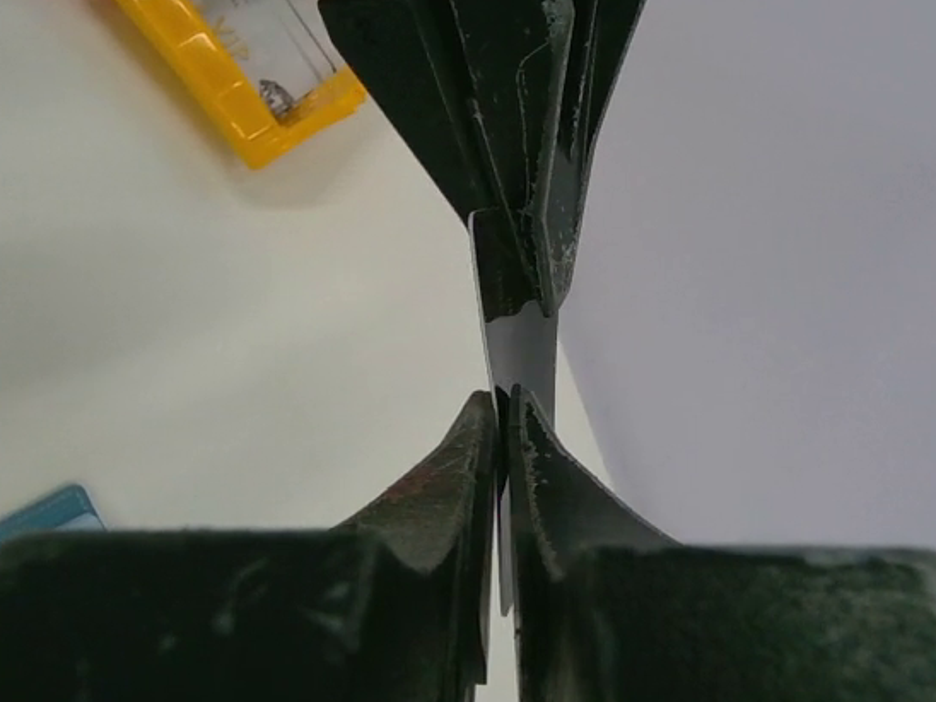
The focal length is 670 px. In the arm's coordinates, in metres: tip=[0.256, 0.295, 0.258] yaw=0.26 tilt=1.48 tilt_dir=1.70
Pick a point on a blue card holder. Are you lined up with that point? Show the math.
Blue card holder: pixel (67, 509)
Going straight down, the gripper lands at: (8, 536)
Error right in the picture ≈ 0.017 m
Error up in the picture ≈ 0.015 m
Picture right, in the arm's axes = (cos(yaw), sin(yaw)) = (cos(0.26), sin(0.26)) = (0.966, 0.257)
Picture up, in the arm's axes = (-sin(yaw), cos(yaw)) = (-0.257, 0.966)
Move = error right * picture right + error up * picture up = 0.017 * (0.966, 0.257) + 0.015 * (-0.257, 0.966) = (0.013, 0.019) m
Goal = tip + move = (0.256, 0.295) + (0.013, 0.019) = (0.269, 0.314) m
Distance to move = sqrt(0.013^2 + 0.019^2) = 0.023 m
Lined up (within 0.02 m)? 0.023 >= 0.02, so no
